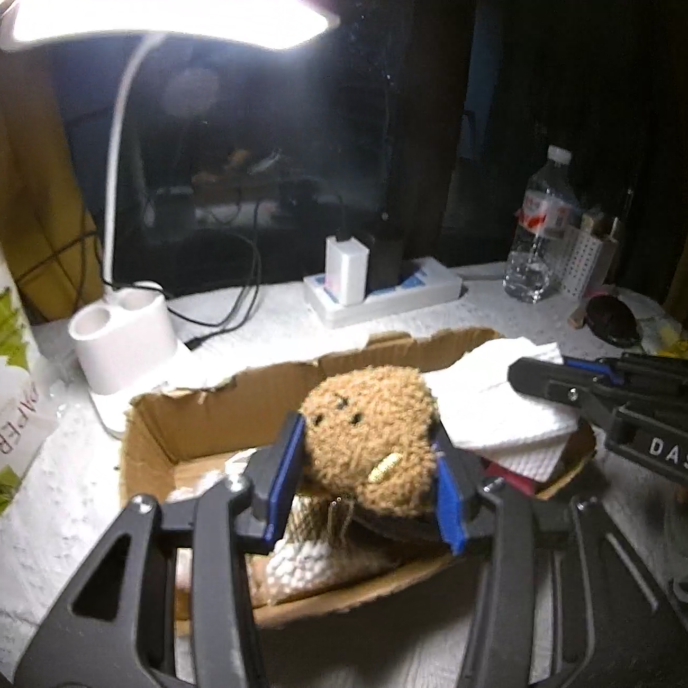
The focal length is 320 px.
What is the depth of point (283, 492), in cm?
8.0
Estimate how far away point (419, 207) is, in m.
0.451
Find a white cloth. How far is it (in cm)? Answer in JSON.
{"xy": [522, 433], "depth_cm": 14.0}
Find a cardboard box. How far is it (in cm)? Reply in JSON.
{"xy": [181, 435], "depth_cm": 17.4}
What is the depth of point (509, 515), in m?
0.064
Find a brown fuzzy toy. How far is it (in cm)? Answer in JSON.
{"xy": [369, 419], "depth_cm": 10.4}
